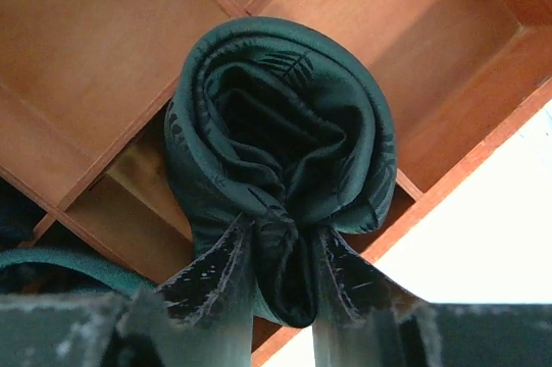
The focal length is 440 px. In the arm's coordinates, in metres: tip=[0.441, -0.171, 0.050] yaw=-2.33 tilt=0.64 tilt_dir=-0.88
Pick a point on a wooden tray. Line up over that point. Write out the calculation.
Wooden tray: pixel (26, 29)
Going straight down, the gripper lands at: (281, 224)
Gap right in the image ~ -0.092 m
Gap up in the image ~ 0.067 m
Image right, in the arm's axes = (cos(yaw), sin(yaw)) = (cos(-2.33), sin(-2.33)) = (-0.688, -0.725)
Image up, in the arm's axes = (-sin(yaw), cos(yaw)) = (0.725, -0.688)
Move = gap right * image right + gap up * image up = -0.092 * (-0.688, -0.725) + 0.067 * (0.725, -0.688) = (0.112, 0.021) m
Goal = tip + move = (0.441, -0.171) + (0.112, 0.021) = (0.553, -0.150) m
Distance to move = sqrt(0.112**2 + 0.021**2) = 0.114 m
Lined up before the move (within 0.02 m)? 0.114 >= 0.02, so no
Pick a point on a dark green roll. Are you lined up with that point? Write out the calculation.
Dark green roll: pixel (281, 146)
Going straight down, the gripper lands at: (281, 224)
Gap right in the image ~ -0.001 m
Gap up in the image ~ 0.028 m
Image right, in the arm's axes = (cos(yaw), sin(yaw)) = (cos(-2.33), sin(-2.33)) = (-0.688, -0.725)
Image up, in the arm's axes = (-sin(yaw), cos(yaw)) = (0.725, -0.688)
Move = gap right * image right + gap up * image up = -0.001 * (-0.688, -0.725) + 0.028 * (0.725, -0.688) = (0.021, -0.019) m
Goal = tip + move = (0.441, -0.171) + (0.021, -0.019) = (0.462, -0.190) m
Distance to move = sqrt(0.021**2 + (-0.019)**2) = 0.028 m
Lined up (within 0.02 m)? 0.028 >= 0.02, so no
